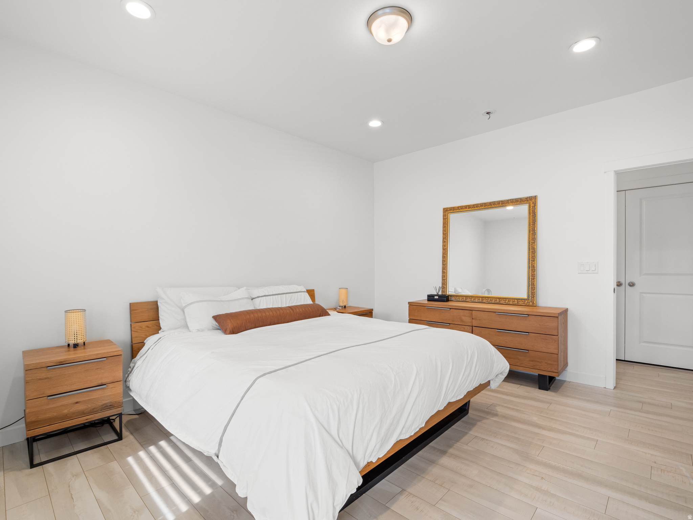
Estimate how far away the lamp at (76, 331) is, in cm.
234.5
